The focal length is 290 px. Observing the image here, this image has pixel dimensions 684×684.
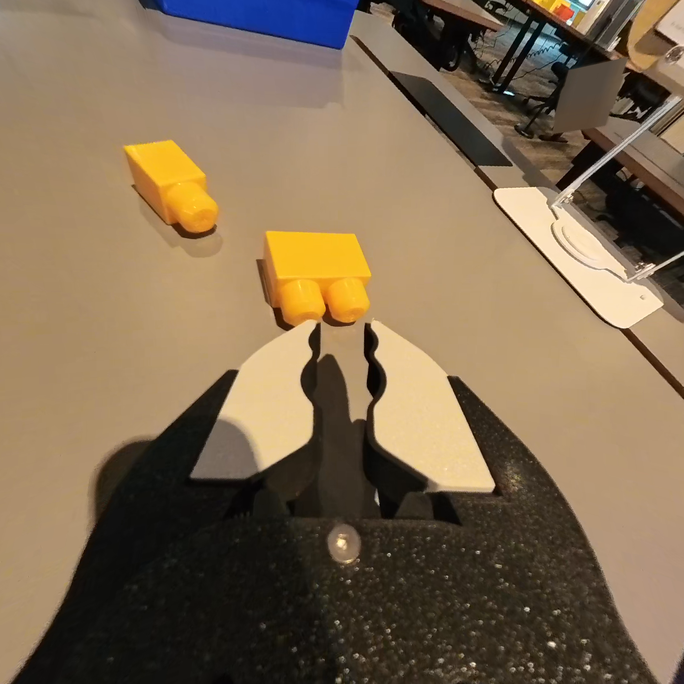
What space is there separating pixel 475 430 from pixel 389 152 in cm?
37.7

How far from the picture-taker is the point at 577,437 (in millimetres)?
218

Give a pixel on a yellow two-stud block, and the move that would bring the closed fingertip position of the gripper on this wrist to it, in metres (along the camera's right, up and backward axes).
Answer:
[314, 266], offset (-0.016, 0.036, -0.036)

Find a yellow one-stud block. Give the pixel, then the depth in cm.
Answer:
[166, 181], 17.6 cm

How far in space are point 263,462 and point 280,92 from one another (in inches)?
16.85

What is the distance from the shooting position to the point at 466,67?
384.9 cm

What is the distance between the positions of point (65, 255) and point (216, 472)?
186 mm

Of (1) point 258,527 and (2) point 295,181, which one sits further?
(2) point 295,181

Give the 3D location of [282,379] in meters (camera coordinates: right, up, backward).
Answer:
(-0.018, -0.012, -0.088)

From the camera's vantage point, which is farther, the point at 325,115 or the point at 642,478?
the point at 325,115

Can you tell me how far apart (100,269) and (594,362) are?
15.67 inches

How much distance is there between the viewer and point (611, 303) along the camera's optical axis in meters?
0.327

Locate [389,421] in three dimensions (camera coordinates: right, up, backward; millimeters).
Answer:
(12, -21, -75)

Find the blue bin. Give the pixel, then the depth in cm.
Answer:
(259,15), 38.4 cm

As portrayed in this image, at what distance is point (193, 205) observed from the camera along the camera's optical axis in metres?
0.180

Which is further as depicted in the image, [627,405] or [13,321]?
[627,405]

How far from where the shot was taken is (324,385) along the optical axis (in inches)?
6.96

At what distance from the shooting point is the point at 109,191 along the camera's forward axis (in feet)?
0.647

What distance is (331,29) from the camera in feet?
1.429

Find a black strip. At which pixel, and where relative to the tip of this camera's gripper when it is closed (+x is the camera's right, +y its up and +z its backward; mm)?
(451,118), offset (182, 358, -331)

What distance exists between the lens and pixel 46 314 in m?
0.148
